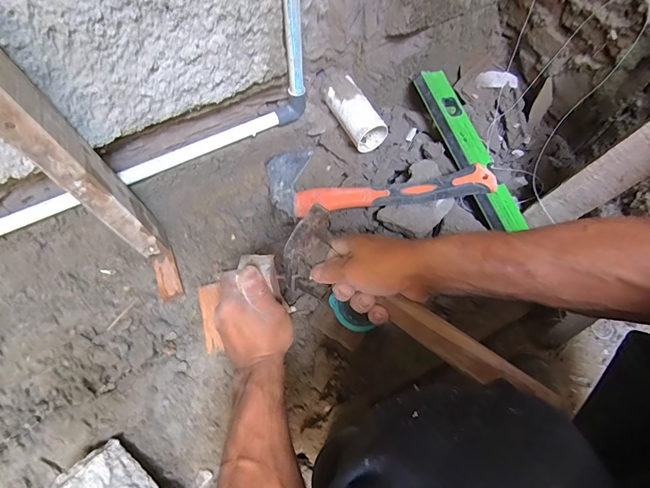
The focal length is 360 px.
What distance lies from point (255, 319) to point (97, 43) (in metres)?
0.34

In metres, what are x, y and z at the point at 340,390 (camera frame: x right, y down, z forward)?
(0.024, 0.220, 0.543)

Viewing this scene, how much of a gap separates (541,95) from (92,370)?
942 mm

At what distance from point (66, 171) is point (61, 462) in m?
0.41

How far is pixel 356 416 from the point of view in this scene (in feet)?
1.71

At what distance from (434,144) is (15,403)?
80.9 cm

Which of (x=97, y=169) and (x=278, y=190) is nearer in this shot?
(x=97, y=169)

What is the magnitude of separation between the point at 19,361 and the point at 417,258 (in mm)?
652

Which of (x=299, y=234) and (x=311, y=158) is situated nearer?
(x=299, y=234)

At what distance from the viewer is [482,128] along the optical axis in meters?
0.73

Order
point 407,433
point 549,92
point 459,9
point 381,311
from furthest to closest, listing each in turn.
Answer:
point 549,92
point 459,9
point 381,311
point 407,433

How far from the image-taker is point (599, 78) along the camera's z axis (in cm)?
60.2

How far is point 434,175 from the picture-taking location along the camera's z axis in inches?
24.98

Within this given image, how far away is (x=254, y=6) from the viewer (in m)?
0.44

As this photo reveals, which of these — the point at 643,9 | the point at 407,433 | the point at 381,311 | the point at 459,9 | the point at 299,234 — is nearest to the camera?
the point at 407,433

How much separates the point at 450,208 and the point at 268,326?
382mm

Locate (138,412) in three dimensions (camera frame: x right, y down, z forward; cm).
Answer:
(-27.4, 24.7, 53.0)

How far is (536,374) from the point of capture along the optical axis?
1.814 feet

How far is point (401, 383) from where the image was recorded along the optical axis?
573 mm

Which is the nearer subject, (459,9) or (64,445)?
(64,445)

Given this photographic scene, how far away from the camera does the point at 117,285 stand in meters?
0.63

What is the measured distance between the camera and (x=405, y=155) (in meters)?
0.68

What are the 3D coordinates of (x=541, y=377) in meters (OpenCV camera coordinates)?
(0.331, 0.205, 0.552)
